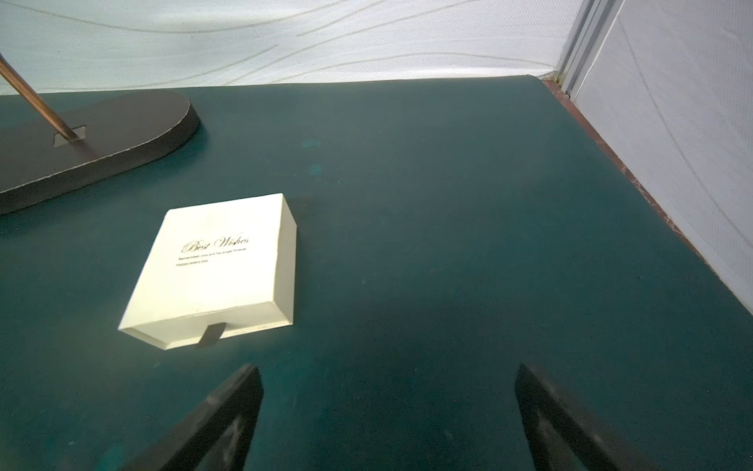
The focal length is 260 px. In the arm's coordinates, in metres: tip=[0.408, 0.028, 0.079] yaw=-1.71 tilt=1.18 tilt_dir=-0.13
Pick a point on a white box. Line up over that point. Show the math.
White box: pixel (218, 273)
Spot straight below the gripper: (383, 416)
Error right in the picture ≈ -0.102 m
Error up in the picture ≈ 0.062 m
Picture right, in the arm's axes = (cos(yaw), sin(yaw)) = (cos(-1.71), sin(-1.71)) = (-0.139, -0.990)
Picture up, in the arm's axes = (-sin(yaw), cos(yaw)) = (0.990, -0.139)
Move = error right × picture right + error up × picture up = -0.102 × (-0.139, -0.990) + 0.062 × (0.990, -0.139) = (0.076, 0.092) m
Goal = tip + move = (0.408, 0.028) + (0.076, 0.092) = (0.484, 0.120) m
Distance to move = √(0.076² + 0.092²) = 0.119 m
Already lined up (within 0.02 m)? 0.119 ≥ 0.02, so no
